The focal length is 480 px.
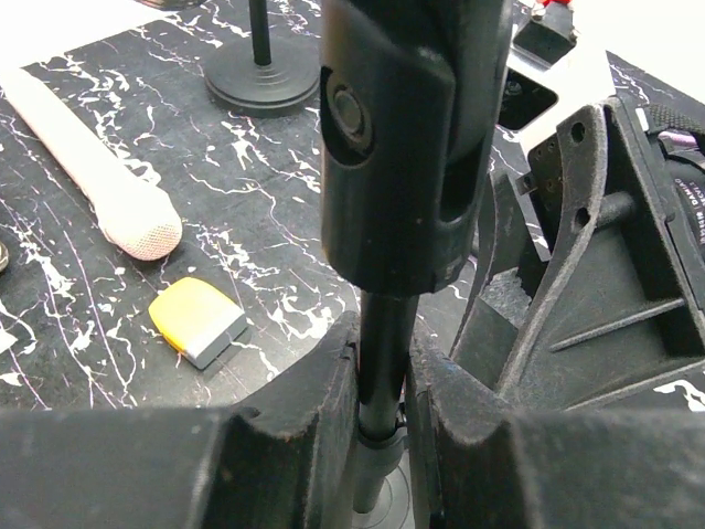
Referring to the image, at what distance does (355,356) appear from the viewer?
0.11 metres

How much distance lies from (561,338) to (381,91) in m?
0.13

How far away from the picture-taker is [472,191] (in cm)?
7.5

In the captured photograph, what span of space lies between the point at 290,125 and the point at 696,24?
1.628 feet

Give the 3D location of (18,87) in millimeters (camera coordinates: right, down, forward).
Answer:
(-274, -145, 412)

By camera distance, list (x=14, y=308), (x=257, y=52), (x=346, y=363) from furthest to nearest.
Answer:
(x=257, y=52) → (x=14, y=308) → (x=346, y=363)

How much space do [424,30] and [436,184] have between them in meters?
0.02

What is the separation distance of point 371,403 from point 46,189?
37.7cm

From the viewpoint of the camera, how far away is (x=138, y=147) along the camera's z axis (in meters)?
0.42

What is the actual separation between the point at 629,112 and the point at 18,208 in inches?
16.08

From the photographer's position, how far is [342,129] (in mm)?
70

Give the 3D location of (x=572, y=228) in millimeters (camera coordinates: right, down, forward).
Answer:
(77, -13, 162)

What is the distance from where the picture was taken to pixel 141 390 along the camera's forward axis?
11.98 inches

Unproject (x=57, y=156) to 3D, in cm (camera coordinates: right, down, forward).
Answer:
(-22.2, -8.2, 37.6)

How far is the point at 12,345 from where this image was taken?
1.035 ft

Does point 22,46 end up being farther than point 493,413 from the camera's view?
Yes

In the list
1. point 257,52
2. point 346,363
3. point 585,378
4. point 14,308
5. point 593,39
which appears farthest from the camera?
point 593,39

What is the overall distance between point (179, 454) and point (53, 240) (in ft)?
1.27

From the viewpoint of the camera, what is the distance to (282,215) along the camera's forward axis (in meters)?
0.39

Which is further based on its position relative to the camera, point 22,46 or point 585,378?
point 22,46

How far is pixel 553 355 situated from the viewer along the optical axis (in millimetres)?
157

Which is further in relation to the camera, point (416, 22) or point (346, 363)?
point (346, 363)

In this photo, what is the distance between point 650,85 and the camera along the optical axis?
54.6 cm
